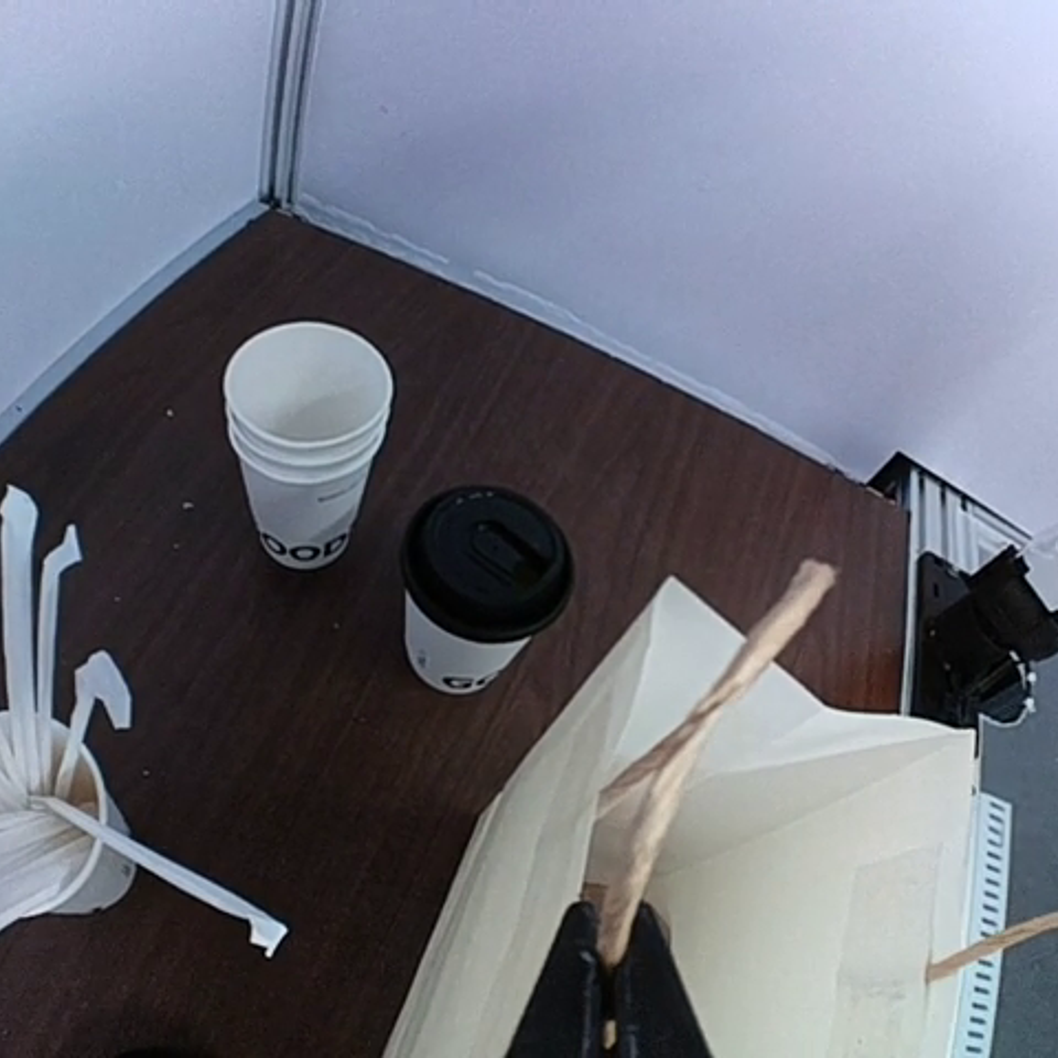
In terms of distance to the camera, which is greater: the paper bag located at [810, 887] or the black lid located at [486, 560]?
the black lid
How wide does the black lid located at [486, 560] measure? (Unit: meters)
0.084 meters
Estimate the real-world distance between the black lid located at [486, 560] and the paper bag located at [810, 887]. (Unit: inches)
8.4 inches
